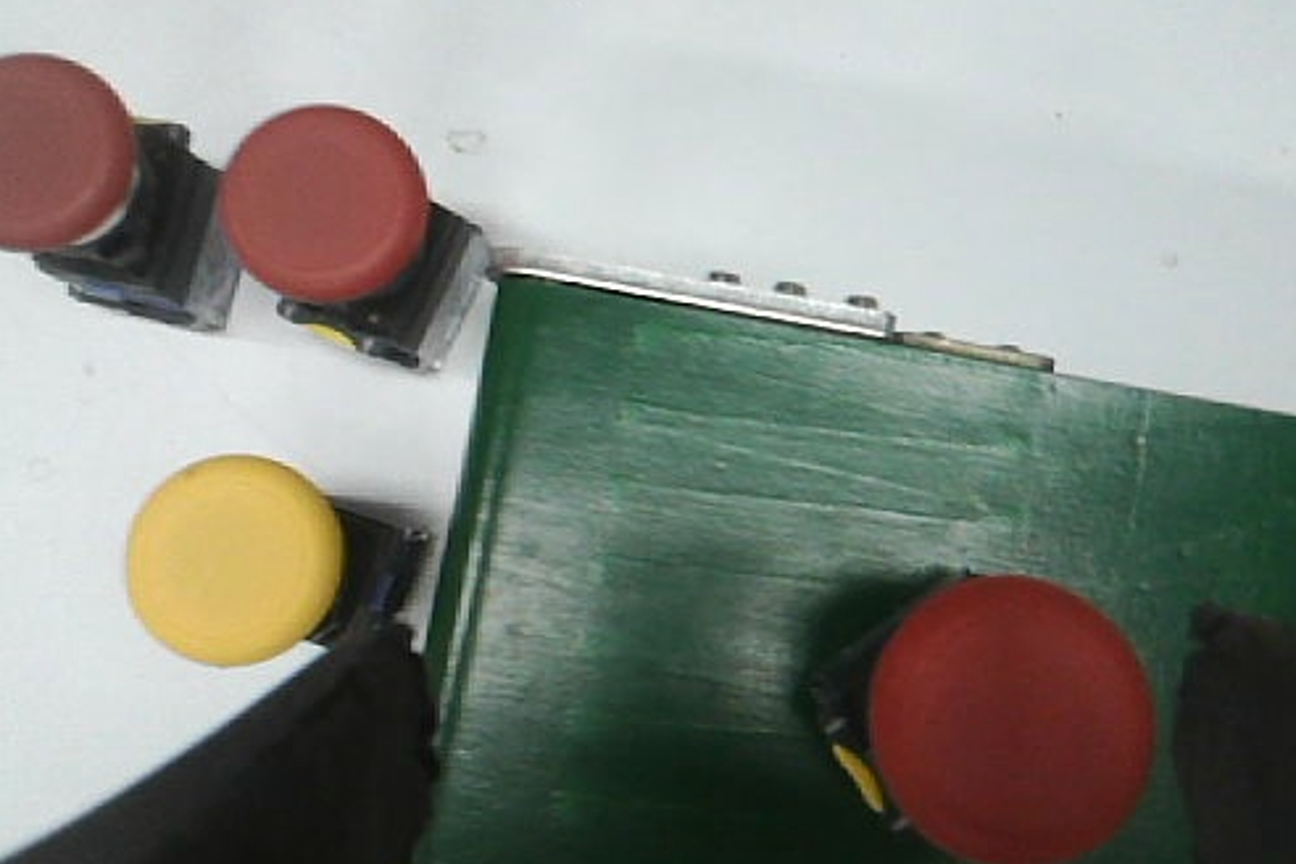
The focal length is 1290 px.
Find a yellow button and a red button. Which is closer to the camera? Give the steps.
Yellow button: pixel (233, 565), depth ≈ 23.6 cm
Red button: pixel (1012, 709), depth ≈ 17.3 cm
Depths: 17.3 < 23.6
Answer: red button
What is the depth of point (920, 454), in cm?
25.2
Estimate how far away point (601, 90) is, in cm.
32.8
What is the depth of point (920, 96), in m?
0.334
